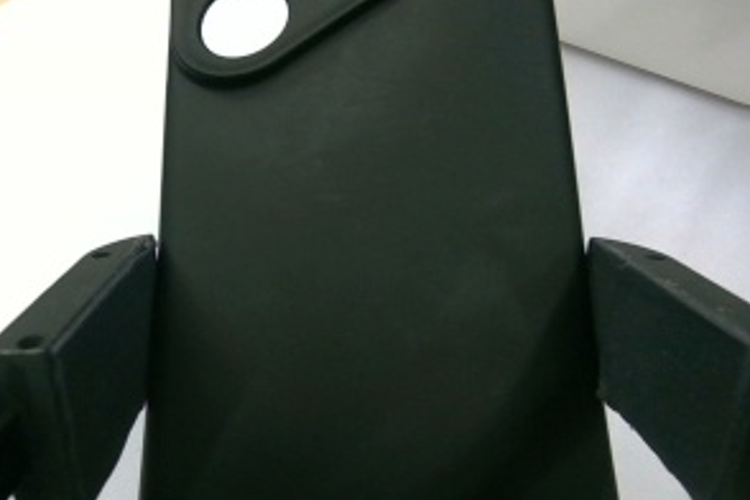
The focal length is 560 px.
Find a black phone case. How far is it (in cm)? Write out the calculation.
Position in the image: (373, 406)
Endpoints: (161, 229), (580, 229)
Span in pixels = 580 - 161 = 419 px
True span: about 6.7 cm
Depth = focal length * true span / span in pixels = 560 * 6.7 / 419 = 9.0 cm
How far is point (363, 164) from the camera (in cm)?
8.9
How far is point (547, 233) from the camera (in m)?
0.09
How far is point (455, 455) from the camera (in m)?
0.08
